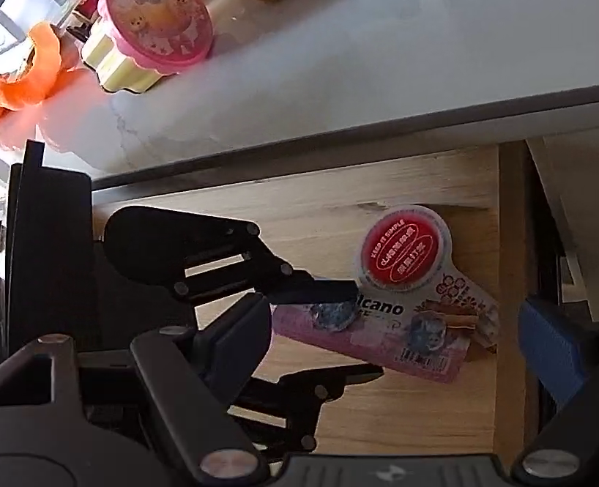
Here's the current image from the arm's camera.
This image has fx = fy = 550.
The range from the camera to point 55,480 is 6 cm.
The range from the camera to point 233,450 is 7 cm.
The range from the camera to point 191,39 is 19 cm.
The range from the camera to point 198,479 is 6 cm.
